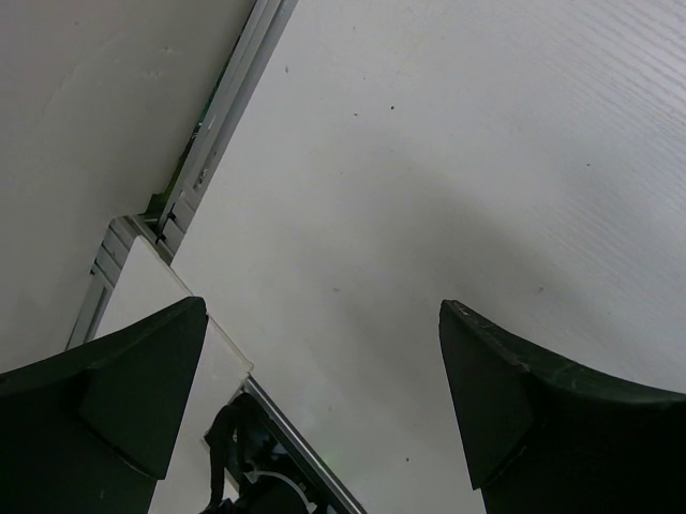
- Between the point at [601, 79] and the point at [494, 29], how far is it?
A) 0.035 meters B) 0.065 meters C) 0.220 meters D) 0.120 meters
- B) 0.065 meters
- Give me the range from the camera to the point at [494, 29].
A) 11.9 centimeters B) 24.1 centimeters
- B) 24.1 centimeters
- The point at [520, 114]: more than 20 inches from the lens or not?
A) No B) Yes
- A) No
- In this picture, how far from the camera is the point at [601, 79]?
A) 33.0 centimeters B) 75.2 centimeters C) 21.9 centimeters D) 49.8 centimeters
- C) 21.9 centimeters
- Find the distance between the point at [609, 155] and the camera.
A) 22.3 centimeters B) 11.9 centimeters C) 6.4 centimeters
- A) 22.3 centimeters
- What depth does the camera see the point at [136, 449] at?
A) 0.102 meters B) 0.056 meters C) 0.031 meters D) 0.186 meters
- A) 0.102 meters
